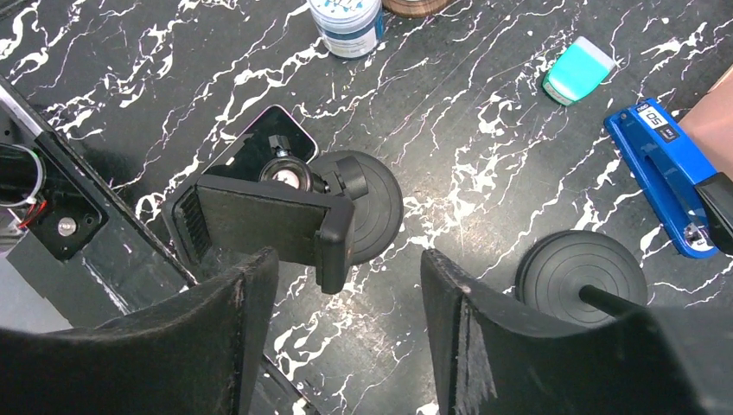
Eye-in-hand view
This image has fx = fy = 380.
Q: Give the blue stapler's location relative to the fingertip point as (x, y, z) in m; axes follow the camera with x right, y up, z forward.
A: 0.273, 0.035, 0.157
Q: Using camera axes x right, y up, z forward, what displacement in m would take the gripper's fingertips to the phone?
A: -0.120, 0.066, 0.228
